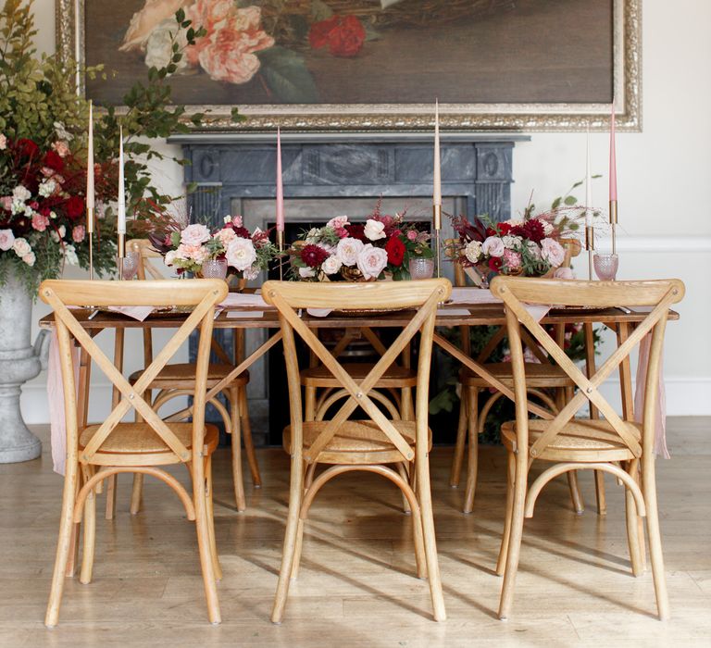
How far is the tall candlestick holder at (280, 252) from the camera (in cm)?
299.8
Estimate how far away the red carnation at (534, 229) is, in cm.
314.5
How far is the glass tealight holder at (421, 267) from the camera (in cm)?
304.7
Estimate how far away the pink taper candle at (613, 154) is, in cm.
290.2
